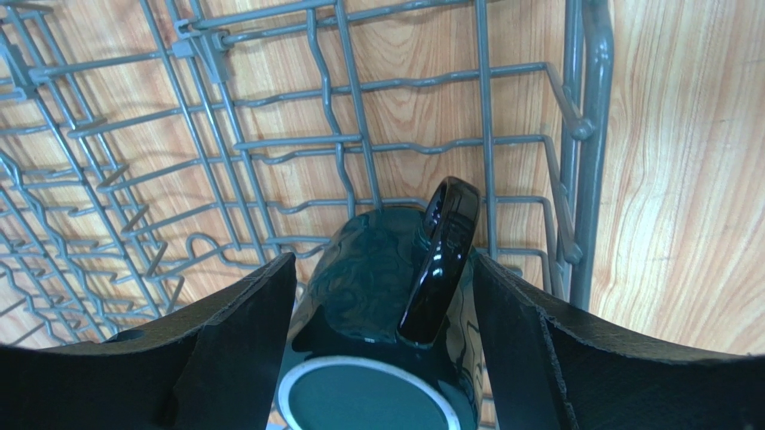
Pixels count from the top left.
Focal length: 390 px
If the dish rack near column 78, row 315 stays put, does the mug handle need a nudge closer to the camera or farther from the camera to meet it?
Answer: farther
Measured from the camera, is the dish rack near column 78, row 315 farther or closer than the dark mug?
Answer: farther
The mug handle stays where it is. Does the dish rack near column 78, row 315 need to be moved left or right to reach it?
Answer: right
